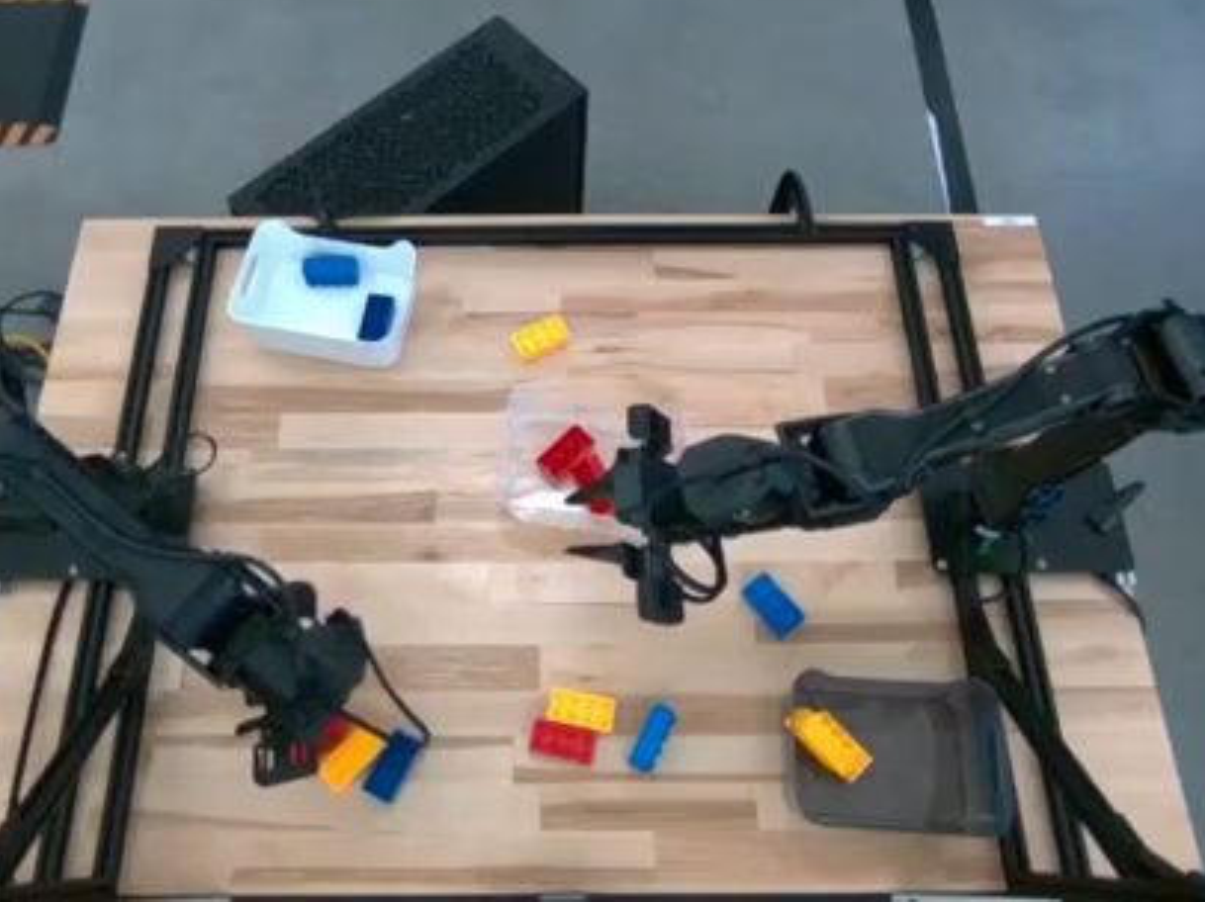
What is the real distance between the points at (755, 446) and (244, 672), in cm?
42.9
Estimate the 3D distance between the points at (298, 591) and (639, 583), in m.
0.345
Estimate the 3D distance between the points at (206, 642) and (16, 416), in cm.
21.5
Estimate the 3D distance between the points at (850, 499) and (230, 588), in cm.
47.0
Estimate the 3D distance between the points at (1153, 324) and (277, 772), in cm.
77.3
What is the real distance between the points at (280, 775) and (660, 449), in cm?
42.2
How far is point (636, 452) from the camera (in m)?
0.806
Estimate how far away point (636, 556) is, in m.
0.781
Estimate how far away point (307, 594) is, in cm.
90.1
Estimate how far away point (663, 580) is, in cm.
75.2
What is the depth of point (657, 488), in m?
0.730
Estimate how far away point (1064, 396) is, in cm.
65.8
